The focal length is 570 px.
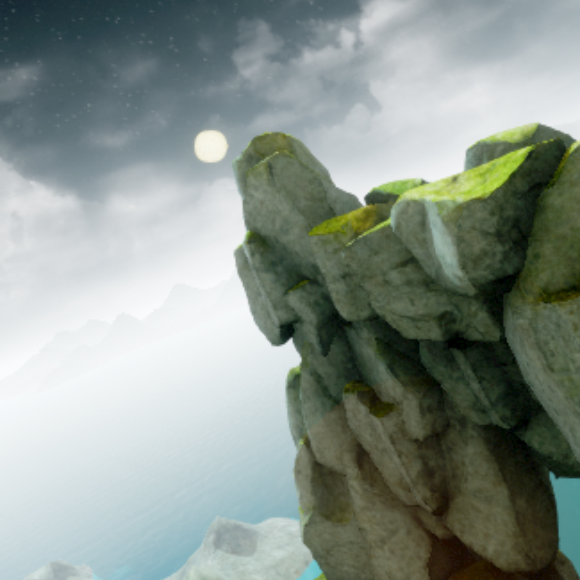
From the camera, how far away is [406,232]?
11.8 meters

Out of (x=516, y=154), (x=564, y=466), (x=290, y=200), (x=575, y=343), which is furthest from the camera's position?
(x=290, y=200)

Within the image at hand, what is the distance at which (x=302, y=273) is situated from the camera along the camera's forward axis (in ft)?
55.1

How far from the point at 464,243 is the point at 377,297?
11.1 feet

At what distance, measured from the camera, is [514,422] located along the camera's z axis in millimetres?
12981

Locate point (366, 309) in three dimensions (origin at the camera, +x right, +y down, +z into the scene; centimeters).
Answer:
(182, 38, 1423)

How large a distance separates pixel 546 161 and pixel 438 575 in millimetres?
11912

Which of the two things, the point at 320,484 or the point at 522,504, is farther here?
the point at 320,484

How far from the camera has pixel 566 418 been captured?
1009cm

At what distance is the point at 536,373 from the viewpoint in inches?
406

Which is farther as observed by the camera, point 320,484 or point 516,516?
point 320,484

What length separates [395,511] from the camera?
1699 cm

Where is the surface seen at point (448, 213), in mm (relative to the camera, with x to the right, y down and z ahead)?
(2799, -1426, 10322)

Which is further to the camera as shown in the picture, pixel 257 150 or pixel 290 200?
pixel 257 150

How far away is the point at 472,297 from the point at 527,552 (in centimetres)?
731

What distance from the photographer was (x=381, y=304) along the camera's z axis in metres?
13.2

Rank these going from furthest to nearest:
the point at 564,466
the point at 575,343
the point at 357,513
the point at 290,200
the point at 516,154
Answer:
the point at 357,513 → the point at 290,200 → the point at 564,466 → the point at 516,154 → the point at 575,343

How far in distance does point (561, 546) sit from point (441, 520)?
5914cm

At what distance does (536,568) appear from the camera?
15.3m

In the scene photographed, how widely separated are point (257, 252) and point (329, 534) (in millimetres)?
8700

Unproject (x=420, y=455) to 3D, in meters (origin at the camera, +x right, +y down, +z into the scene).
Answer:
(3.20, 4.02, 15.33)

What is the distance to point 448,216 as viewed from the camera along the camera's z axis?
10.3m

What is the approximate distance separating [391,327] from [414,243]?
365cm
